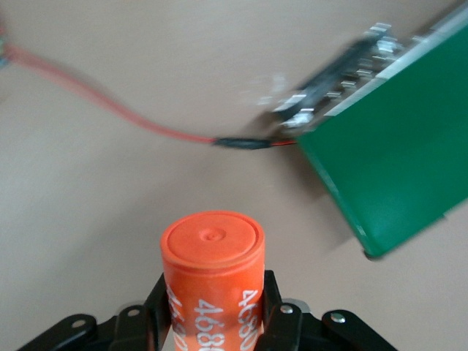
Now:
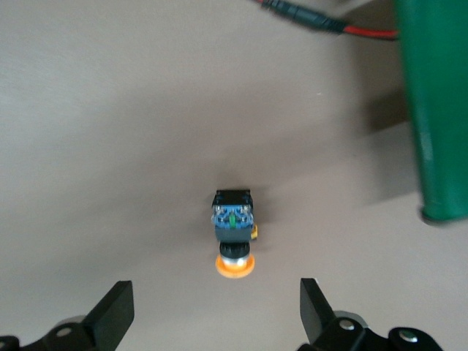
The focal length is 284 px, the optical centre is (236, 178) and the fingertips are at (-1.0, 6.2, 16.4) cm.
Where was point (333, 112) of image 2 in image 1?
[283, 194]
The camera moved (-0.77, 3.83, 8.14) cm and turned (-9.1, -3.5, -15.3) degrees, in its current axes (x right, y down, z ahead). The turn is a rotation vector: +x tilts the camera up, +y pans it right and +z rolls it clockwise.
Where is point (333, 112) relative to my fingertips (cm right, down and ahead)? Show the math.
Match in image 1: (283, 194)
Lens distortion: small
Corrected for the turn = (283, 194) rotated by (9.1, 3.5, 15.3) degrees = (301, 164)
Disparity in y = 164 − 112 = 52 px
Pixels from centre = 164 − 178 = -14 px
Depth = (focal length × move down − pixels from centre × move ahead) / disparity = (284 × 3.83 − (-14) × 8.14) / 52 = (1087.72 − (-113.96)) / 52 = 1201.68 / 52 = 23.1 cm
Right of the camera = (x − centre x) × depth / focal length = (333 − 236) × 23.1 / 284 = 7.9 cm
Down from the camera = (y − centre y) × depth / focal length = (112 − 178) × 23.1 / 284 = -5.4 cm
From the fingertips = (right, down, depth) − fingertips = (7.9, -5.4, 23.1) − (-1.0, 6.2, 16.4) = (8.9, -11.6, 6.7) cm
Is that point where the fingertips would close? no
